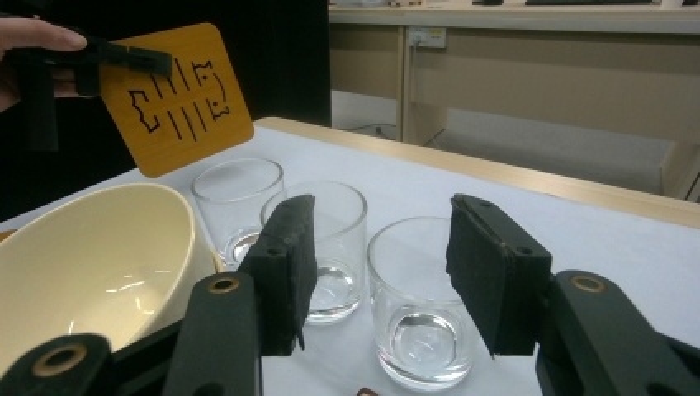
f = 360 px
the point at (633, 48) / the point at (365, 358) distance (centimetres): 152.8
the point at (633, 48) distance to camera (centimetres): 123.8
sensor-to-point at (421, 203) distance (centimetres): 40.2
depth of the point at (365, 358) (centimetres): 24.1
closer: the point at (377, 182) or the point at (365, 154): point at (377, 182)
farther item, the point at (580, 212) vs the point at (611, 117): point at (611, 117)
